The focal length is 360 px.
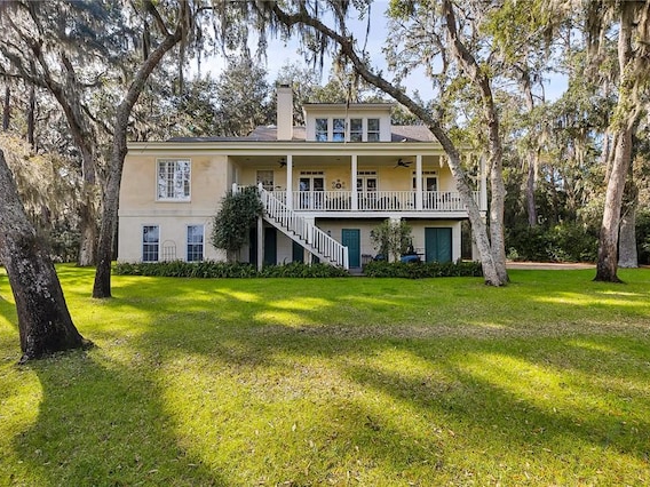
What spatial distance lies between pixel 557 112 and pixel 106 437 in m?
19.0

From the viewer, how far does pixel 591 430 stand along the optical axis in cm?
292

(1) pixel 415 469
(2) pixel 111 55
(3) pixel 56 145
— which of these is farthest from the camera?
(3) pixel 56 145

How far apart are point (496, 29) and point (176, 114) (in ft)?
68.9

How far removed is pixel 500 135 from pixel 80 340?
12226mm

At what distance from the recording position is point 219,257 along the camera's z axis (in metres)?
14.8

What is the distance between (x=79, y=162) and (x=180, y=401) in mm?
27715

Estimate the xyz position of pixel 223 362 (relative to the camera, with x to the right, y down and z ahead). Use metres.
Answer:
(-1.25, 1.47, 4.44)

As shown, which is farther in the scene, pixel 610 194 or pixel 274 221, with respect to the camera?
pixel 274 221

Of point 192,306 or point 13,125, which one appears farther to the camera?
point 13,125

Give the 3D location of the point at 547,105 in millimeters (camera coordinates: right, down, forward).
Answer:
(9927, -6154, 16258)

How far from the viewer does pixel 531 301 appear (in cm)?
799

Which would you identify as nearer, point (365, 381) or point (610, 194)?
point (365, 381)

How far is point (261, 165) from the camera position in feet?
55.6

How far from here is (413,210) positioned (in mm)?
14818

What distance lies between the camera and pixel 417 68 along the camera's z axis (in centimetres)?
1227

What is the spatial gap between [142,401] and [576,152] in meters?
20.6

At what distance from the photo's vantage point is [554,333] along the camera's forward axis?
550 cm

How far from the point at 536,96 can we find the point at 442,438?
24.6 metres

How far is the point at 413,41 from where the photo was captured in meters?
11.9

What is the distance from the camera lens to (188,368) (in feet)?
14.0

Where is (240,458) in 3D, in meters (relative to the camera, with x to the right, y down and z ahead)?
(-0.61, 1.56, 2.62)

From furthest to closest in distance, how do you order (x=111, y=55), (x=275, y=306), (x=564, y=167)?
(x=564, y=167)
(x=111, y=55)
(x=275, y=306)
